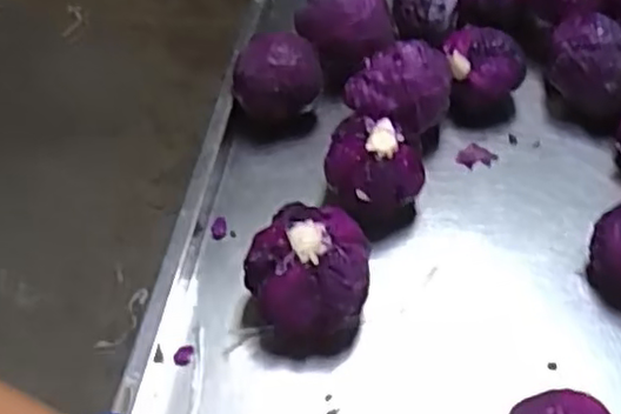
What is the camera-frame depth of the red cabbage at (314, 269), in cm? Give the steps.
Opposite edges: (306, 205), (306, 354)
Actual size across the view ≈ 14.3 cm
Size in pixels = 354 − 205 = 149 px
Focal length ≈ 730 px
Distance = focal length × actual size / size in pixels = 730 × 14.3 / 149 = 70.1 cm
